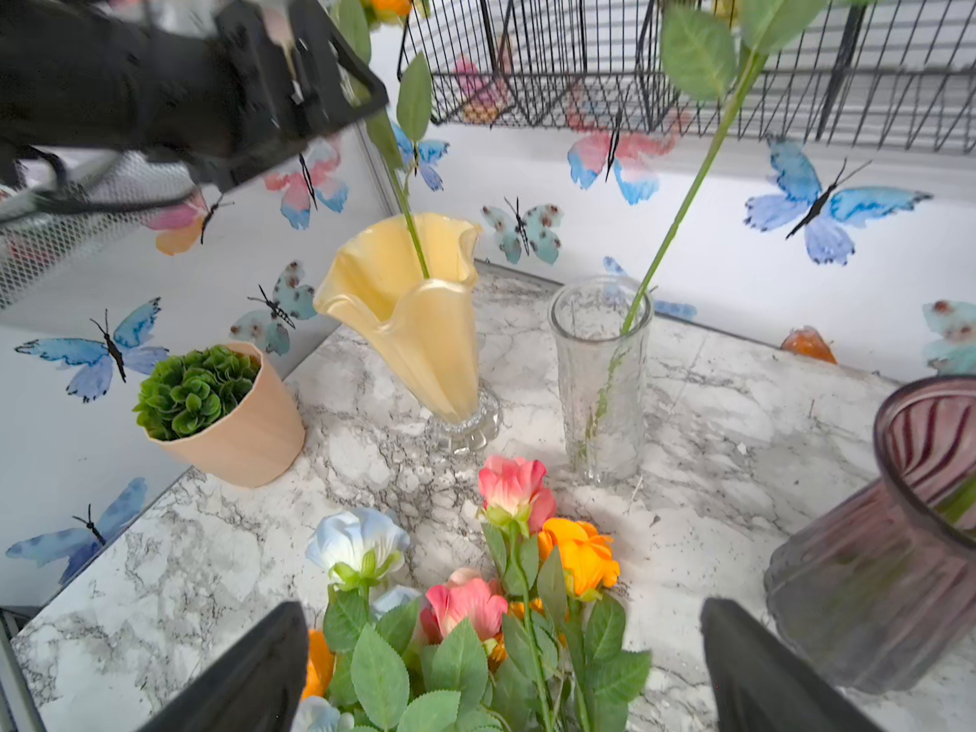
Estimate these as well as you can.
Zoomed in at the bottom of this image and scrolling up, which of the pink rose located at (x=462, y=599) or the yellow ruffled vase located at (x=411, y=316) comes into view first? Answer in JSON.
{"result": "the pink rose"}
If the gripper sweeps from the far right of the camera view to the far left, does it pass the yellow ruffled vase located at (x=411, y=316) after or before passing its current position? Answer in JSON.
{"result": "after"}
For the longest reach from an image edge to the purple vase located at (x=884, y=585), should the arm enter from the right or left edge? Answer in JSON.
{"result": "left"}
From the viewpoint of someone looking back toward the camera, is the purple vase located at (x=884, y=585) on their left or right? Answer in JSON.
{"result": "left"}
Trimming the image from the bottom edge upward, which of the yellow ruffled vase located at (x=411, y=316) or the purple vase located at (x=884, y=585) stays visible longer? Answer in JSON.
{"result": "the yellow ruffled vase"}
